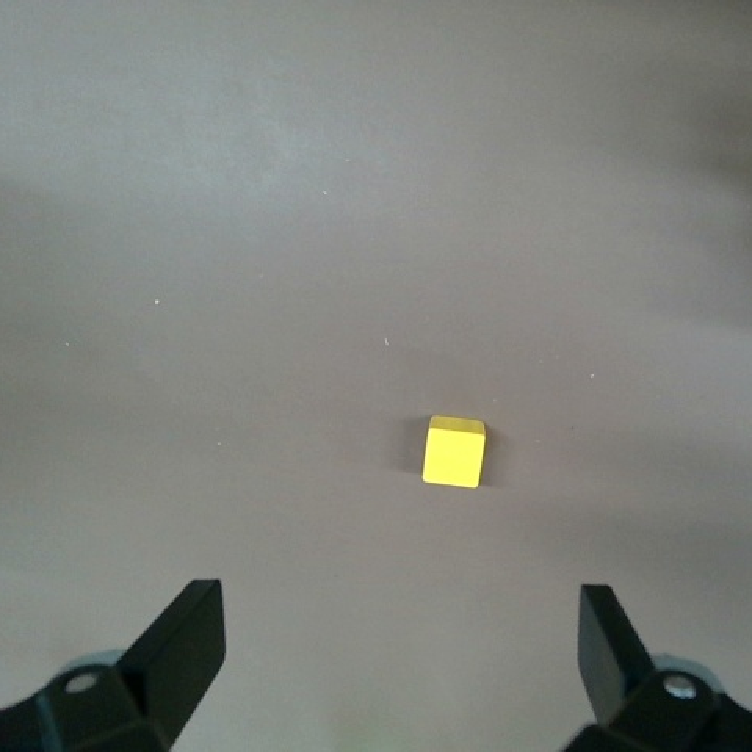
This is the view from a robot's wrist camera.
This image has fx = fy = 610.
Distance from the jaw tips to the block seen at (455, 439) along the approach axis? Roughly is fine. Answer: Approx. 14 inches.
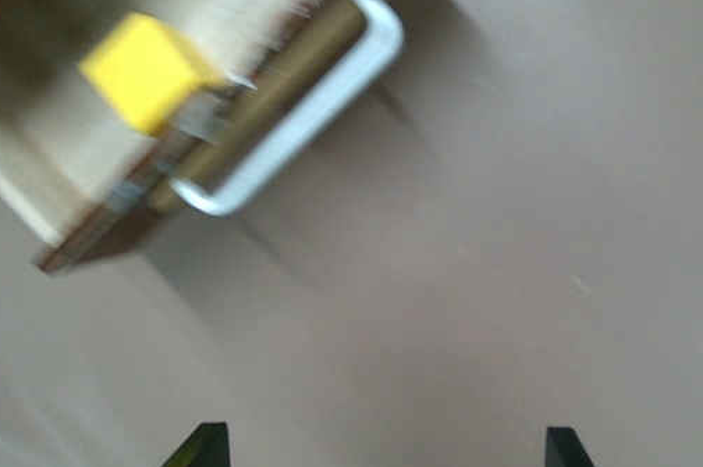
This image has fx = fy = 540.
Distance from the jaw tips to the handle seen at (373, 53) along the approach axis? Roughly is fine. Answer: Approx. 7 inches.
